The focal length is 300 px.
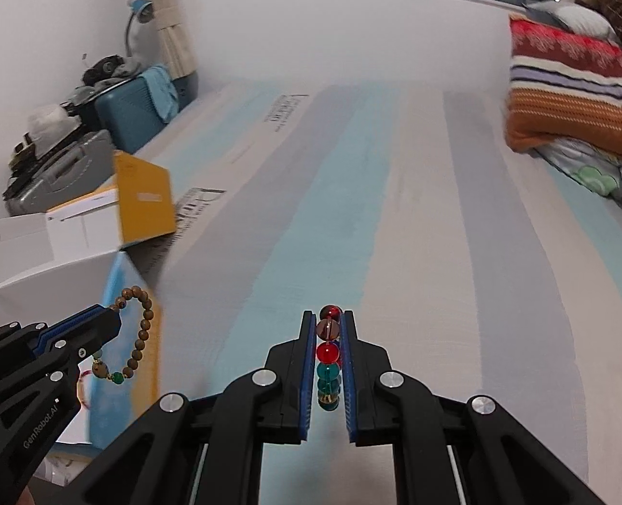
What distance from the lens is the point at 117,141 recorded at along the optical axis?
87.1 cm

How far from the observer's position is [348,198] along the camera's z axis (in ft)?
1.758

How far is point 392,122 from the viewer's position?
0.769 meters

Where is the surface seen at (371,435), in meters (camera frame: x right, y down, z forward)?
(0.014, 0.044, 0.060)

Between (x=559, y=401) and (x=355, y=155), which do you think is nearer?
(x=559, y=401)

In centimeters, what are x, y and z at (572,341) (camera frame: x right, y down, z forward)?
(33.6, 11.9, 26.1)

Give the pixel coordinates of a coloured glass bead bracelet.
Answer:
(329, 354)

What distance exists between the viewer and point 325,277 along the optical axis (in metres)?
0.401

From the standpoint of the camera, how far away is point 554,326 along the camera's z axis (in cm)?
28.5

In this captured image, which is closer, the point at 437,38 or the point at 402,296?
the point at 402,296

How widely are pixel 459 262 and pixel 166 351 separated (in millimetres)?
419

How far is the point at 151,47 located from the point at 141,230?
1185 mm

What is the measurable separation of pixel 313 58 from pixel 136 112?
713 millimetres

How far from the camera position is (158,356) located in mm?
330

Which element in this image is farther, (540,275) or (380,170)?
(380,170)

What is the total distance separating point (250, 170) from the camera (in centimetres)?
66.3

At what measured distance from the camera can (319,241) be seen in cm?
45.7

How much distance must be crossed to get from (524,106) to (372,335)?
0.695 m
